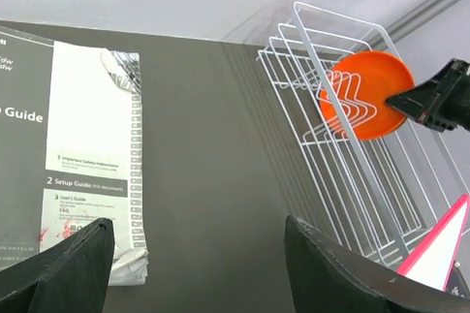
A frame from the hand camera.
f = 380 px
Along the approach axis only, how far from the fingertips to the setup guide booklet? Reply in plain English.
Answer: 0.164 m or so.
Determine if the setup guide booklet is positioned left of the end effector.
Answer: Yes
